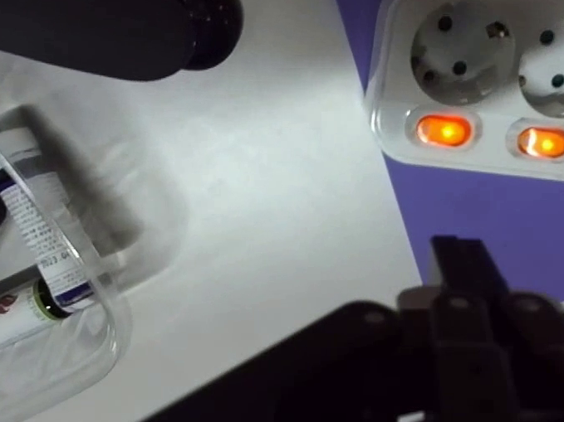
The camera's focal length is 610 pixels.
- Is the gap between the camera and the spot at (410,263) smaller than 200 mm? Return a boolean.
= false
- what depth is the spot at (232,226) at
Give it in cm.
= 30.6
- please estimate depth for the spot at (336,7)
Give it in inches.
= 10.2
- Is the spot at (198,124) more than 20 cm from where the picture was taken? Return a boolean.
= true
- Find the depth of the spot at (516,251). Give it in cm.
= 30.1
